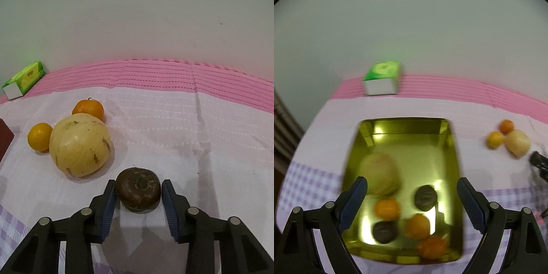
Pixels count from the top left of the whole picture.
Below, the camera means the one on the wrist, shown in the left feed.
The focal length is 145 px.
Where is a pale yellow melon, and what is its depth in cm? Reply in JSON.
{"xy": [81, 144], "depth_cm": 11.1}
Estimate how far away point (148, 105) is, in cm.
19.5
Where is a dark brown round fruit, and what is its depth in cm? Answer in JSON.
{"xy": [138, 191], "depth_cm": 10.0}
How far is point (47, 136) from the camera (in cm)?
14.9
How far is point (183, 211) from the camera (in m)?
0.078
